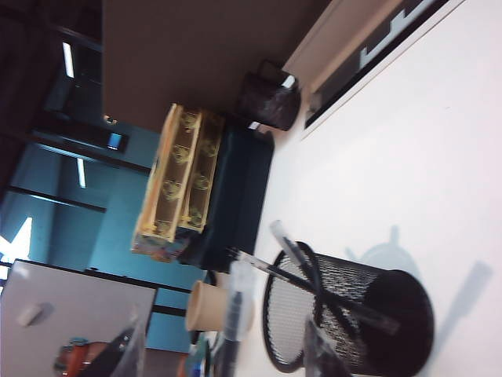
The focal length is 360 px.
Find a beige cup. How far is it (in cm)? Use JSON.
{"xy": [206, 308], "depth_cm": 52.9}
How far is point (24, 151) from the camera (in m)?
3.616
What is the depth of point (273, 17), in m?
0.523
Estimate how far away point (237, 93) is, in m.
0.694
